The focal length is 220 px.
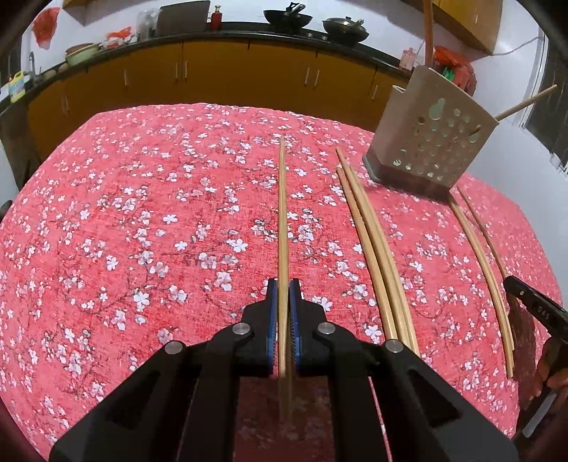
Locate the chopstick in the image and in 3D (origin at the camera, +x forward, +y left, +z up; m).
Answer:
(283, 227), at (0.155, 0.000, 0.002)

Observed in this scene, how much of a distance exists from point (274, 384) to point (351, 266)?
9.6 cm

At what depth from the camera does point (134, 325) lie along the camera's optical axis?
9.7 centimetres

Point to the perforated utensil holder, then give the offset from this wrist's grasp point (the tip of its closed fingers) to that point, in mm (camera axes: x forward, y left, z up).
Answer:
[431,131], offset (41, -153, 137)

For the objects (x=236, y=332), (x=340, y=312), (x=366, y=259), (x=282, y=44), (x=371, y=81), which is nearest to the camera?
(x=236, y=332)

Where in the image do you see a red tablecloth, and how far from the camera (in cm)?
[142,231], 13.6 cm

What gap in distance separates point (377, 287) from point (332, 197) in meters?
0.092

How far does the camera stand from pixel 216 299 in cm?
12.0

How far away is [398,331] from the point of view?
120 mm

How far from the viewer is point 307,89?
108.8cm

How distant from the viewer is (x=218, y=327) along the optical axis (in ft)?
0.358

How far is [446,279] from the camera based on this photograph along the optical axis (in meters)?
0.157

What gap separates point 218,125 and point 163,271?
0.676 ft

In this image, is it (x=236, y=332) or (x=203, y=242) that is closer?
(x=236, y=332)

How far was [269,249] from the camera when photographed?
148mm

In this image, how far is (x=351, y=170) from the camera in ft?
0.743

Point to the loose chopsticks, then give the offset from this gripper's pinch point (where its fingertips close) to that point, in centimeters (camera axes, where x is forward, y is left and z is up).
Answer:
(377,247), offset (3.1, -7.4, 2.1)

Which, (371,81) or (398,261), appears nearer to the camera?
(398,261)

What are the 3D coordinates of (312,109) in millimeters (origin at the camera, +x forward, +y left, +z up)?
(1200, -177, 745)

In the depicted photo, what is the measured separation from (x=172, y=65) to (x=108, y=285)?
1.348 m

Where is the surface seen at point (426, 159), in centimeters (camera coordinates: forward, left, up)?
(20.0, -16.2, 8.1)
